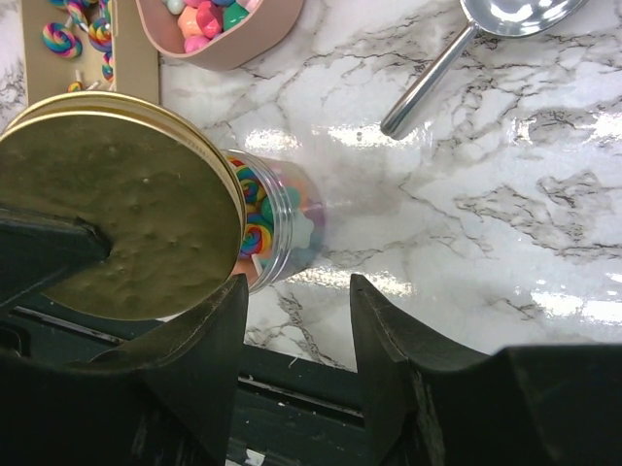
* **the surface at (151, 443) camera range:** 0.066 m
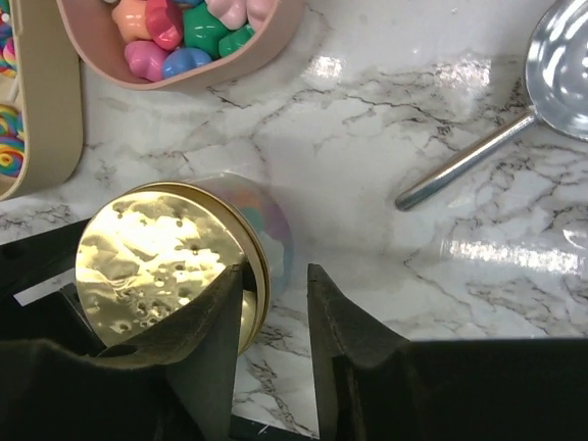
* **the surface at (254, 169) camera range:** 0.210 m
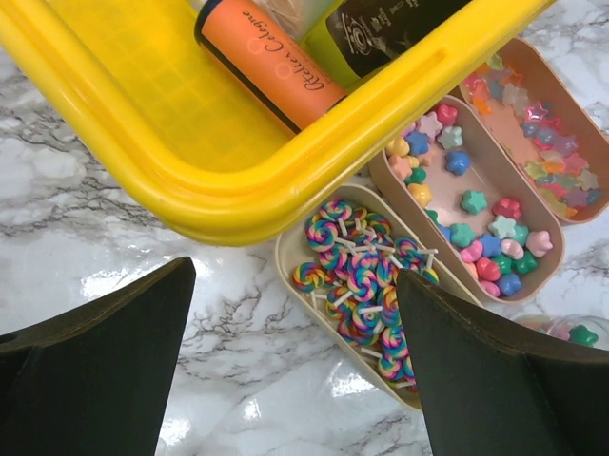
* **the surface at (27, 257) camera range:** 0.279 m
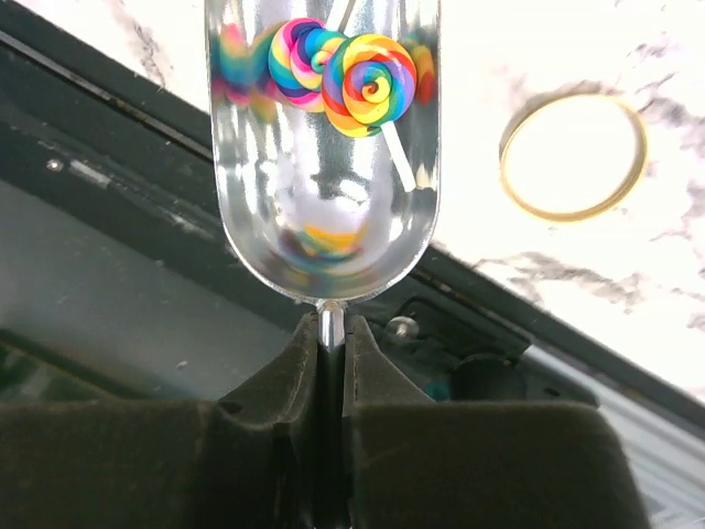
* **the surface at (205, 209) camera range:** 0.369 m
